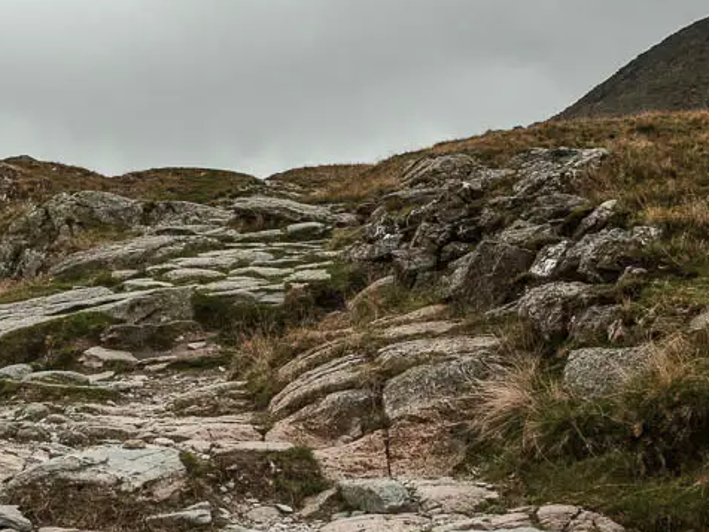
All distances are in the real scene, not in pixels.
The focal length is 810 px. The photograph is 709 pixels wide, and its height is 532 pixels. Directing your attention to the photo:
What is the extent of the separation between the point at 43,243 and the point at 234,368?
1877 centimetres

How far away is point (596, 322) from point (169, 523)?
24.4 feet

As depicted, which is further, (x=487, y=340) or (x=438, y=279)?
(x=438, y=279)

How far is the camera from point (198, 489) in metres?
11.2

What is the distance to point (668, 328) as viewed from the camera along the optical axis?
12604 mm

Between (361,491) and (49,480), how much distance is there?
4.22 m

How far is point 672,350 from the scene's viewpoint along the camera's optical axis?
38.1 feet

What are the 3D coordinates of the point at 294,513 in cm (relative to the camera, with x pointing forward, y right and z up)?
(1111, -86, -334)

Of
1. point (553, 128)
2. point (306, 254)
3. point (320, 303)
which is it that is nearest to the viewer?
point (320, 303)

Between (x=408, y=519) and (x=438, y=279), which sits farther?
(x=438, y=279)

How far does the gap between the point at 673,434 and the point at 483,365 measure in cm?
401

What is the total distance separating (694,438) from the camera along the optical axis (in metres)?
10.3

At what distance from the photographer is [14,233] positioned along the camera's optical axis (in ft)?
113

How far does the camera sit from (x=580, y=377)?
1232 centimetres

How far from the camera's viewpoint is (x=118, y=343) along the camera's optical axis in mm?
20399

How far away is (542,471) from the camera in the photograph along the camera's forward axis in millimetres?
11046

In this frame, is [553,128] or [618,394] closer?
[618,394]

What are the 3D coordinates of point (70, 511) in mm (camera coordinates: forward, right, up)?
(10210, -3700, -3202)

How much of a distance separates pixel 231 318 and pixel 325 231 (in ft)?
41.0

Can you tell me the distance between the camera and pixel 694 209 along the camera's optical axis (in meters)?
16.6

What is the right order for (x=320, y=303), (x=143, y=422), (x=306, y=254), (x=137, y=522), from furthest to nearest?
(x=306, y=254) → (x=320, y=303) → (x=143, y=422) → (x=137, y=522)

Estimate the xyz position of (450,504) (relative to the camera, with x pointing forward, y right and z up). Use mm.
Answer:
(10768, 1159, -3029)

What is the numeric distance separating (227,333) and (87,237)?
14.7 metres
